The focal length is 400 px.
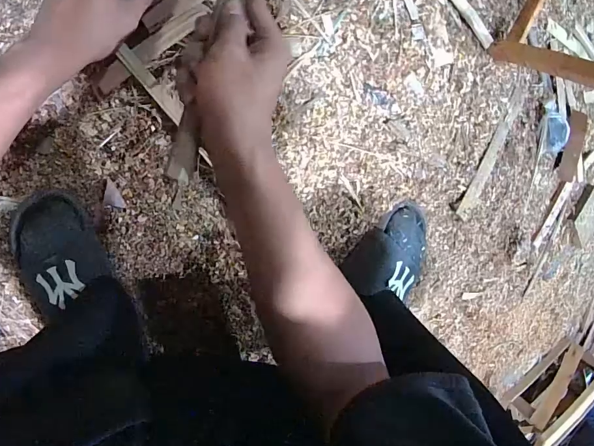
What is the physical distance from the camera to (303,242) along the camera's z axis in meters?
0.315

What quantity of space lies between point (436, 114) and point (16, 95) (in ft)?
1.621

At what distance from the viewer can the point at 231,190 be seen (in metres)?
0.304

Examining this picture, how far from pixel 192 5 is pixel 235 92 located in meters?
0.144

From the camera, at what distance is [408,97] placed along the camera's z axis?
48.5cm

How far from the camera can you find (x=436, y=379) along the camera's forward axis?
327 mm

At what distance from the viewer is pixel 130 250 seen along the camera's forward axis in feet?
1.501

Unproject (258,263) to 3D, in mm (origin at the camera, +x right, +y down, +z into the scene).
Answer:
(-30, 32, 320)

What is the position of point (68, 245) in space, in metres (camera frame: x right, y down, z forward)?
(-0.259, 0.032, 0.408)

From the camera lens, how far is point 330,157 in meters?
0.485

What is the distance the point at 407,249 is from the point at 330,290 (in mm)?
267

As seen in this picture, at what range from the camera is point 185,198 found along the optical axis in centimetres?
45.0

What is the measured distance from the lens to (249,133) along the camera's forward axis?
0.279 m

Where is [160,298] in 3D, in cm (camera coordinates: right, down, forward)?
(-17.4, 10.3, 49.9)

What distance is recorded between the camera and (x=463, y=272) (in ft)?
2.316
